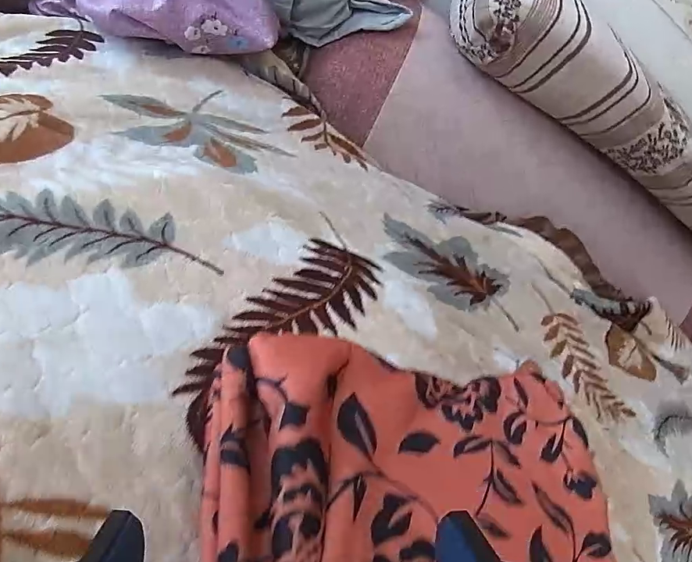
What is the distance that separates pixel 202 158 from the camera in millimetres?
370

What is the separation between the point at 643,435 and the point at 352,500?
457 millimetres

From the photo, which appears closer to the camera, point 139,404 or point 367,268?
point 139,404

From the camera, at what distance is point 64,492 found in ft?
0.487

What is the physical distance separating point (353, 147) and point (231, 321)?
344mm

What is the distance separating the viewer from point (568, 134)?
0.580 meters

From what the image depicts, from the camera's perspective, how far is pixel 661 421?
1.659ft

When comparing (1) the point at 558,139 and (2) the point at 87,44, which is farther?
(1) the point at 558,139

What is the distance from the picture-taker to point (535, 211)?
0.604 metres

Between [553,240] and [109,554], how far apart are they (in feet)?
2.044

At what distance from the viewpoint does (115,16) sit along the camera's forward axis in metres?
0.389

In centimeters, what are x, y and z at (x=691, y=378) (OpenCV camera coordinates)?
(61.3, 12.5, 67.2)

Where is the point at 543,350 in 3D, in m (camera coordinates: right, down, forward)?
(0.195, 0.059, 0.438)

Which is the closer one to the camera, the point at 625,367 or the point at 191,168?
the point at 191,168

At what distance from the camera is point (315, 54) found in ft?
1.816

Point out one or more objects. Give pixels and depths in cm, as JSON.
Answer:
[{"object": "striped bolster", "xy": [640, 112], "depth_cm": 47.2}]

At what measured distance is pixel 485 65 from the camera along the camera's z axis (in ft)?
1.709

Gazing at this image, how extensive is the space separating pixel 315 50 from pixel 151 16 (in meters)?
0.216
